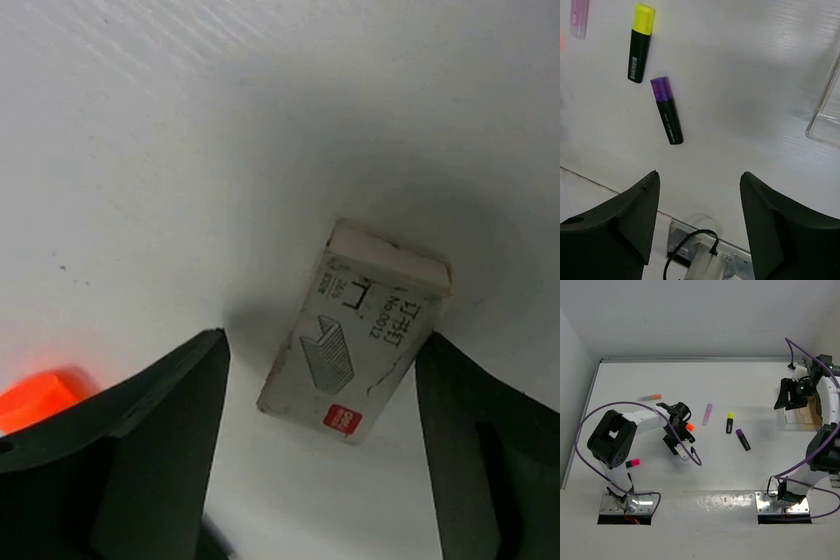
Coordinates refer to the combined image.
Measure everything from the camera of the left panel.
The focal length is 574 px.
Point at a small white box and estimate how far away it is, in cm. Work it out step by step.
Position in the image: (356, 335)
Edge pixels: (299, 312), (411, 360)
Span in the image = √((411 − 299)² + (360 − 312)²) = 122 px
Physical span ≈ 2.9 cm
Distance = focal length × physical span / span in the image = 574 × 2.9 / 122 = 13.6 cm
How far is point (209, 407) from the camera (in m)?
0.13
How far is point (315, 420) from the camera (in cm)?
14.9
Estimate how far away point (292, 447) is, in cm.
17.8
